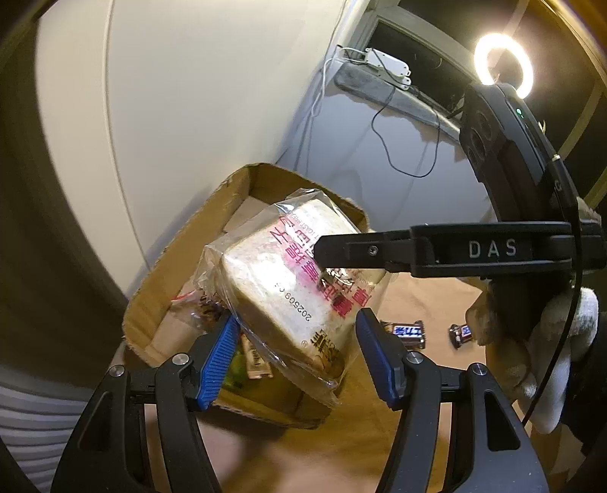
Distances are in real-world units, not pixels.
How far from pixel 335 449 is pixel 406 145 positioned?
731mm

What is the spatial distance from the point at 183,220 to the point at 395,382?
24.9 cm

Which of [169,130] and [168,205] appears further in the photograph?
[168,205]

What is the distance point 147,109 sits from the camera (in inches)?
3.95

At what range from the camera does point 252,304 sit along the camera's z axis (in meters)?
0.10

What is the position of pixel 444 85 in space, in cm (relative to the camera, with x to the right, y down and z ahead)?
(52.1, -59.9, 55.1)

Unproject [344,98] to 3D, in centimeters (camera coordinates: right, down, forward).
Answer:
(12.8, -43.6, 54.7)

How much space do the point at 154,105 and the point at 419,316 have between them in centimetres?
38.6

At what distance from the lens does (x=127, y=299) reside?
15.6 cm

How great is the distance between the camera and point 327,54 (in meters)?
0.45

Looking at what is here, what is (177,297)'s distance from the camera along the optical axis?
0.689 feet

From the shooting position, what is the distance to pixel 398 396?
58 mm

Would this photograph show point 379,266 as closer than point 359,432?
Yes

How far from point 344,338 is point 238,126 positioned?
26.6cm

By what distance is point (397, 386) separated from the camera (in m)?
0.06

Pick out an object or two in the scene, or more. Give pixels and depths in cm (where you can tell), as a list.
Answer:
- open cardboard box (152, 281): 16.3 cm
- ring light (503, 61)

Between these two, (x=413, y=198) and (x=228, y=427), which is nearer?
(x=228, y=427)

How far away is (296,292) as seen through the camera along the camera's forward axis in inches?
4.49
